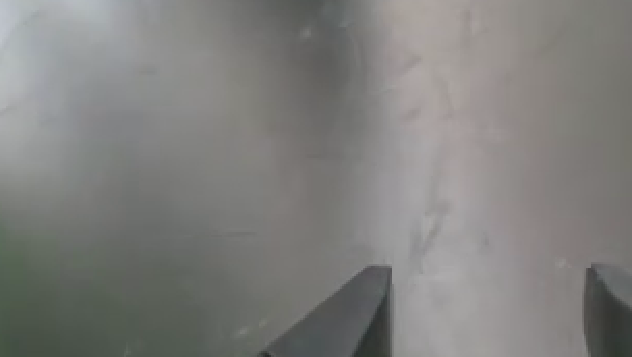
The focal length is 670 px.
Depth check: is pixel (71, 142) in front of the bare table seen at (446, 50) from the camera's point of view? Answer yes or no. No.
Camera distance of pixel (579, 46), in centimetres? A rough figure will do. 18 centimetres.
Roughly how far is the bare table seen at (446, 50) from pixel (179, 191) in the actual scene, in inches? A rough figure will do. 4 inches.
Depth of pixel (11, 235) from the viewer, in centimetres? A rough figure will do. 23 centimetres.
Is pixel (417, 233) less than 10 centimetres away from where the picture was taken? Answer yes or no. No.
